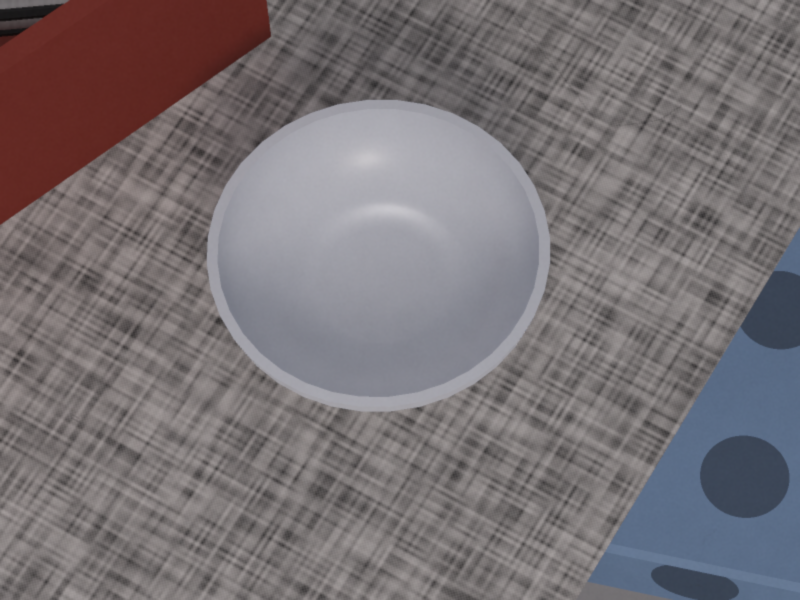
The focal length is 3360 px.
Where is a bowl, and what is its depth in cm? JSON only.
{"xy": [378, 255], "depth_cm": 97.0}
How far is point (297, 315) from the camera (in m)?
0.962
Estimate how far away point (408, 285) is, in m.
0.965
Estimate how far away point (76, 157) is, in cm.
98.3
